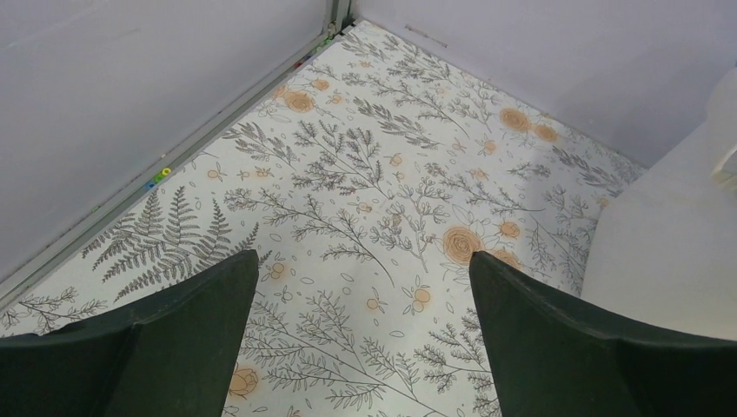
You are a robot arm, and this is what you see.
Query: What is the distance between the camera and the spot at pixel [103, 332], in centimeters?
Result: 7.0 centimeters
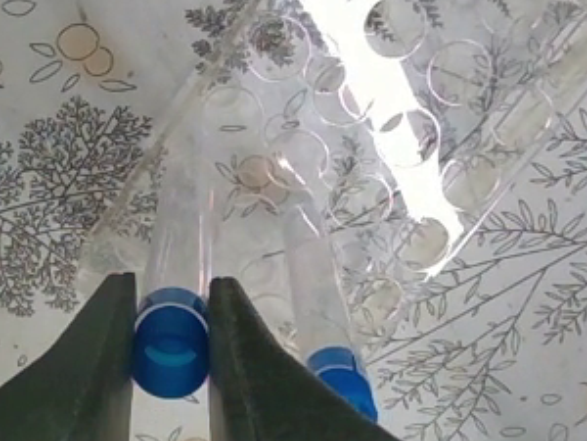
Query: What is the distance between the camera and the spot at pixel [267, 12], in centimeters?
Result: 22.1 centimeters
